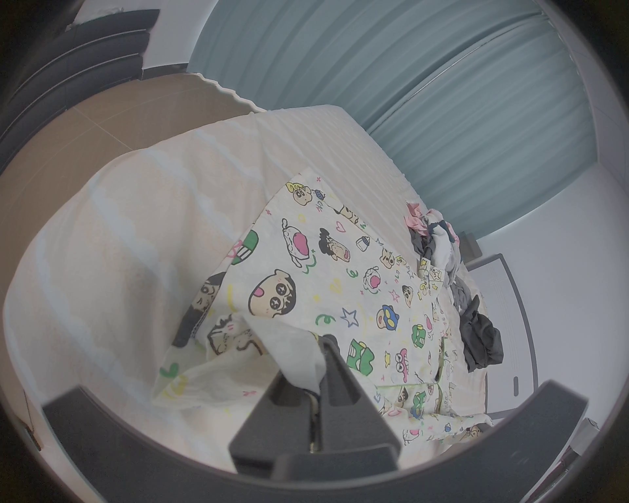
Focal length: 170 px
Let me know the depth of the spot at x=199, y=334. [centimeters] 9.4 cm
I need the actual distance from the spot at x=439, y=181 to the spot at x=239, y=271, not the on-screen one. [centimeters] 167.6 cm
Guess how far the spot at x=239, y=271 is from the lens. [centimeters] 13.3 cm
